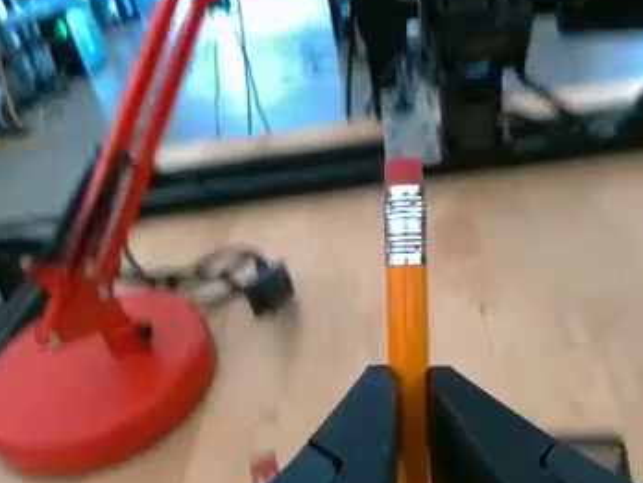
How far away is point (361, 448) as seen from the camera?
0.071m

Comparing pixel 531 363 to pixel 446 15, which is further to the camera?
pixel 446 15

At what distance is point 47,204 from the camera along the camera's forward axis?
8.794ft

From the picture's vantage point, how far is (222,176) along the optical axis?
0.586 meters

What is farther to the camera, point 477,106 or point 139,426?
point 477,106

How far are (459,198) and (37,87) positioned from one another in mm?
3920

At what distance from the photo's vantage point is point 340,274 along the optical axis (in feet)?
1.443

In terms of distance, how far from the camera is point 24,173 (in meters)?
3.026

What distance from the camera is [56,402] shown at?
33.9 centimetres

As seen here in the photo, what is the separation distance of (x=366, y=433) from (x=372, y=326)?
312 mm

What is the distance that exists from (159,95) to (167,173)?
11.15 inches

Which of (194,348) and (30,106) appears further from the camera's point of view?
(30,106)

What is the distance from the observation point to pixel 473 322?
0.369 m

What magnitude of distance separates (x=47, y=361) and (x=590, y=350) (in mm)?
323

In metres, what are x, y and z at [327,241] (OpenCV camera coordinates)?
(0.006, 0.001, 0.480)

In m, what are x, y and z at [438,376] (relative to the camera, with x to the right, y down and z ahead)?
(0.020, 0.023, 0.098)

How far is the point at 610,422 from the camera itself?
0.288 metres

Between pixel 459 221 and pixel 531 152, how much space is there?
0.354 ft

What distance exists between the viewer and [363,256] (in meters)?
0.453

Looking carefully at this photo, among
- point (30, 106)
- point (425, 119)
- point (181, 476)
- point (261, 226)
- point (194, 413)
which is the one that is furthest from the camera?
point (30, 106)

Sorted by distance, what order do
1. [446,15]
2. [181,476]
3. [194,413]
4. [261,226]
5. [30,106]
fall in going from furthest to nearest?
[30,106]
[261,226]
[446,15]
[194,413]
[181,476]

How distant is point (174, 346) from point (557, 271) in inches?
9.99

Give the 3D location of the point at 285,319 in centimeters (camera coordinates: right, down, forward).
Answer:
(-2.4, 5.3, 40.8)
